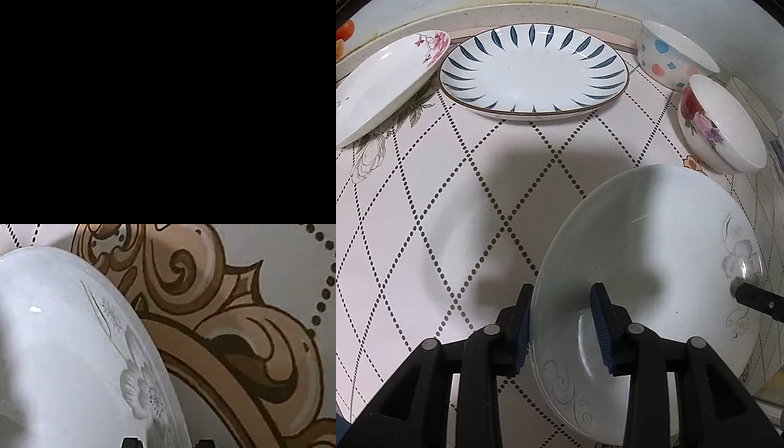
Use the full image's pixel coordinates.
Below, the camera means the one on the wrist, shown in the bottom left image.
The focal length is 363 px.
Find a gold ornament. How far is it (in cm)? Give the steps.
Position in the image: (243, 336)
Edges: (199, 397), (299, 320)
Size in pixels = √((299 − 199)² + (397 − 320)²) = 126 px
Real size ≈ 4.5 cm
Distance from the camera = focal length × real size ÷ size in pixels = 363 × 4.5 ÷ 126 = 13.0 cm
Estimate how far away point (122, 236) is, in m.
0.160
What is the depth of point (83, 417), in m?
0.161
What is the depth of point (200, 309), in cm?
13.5
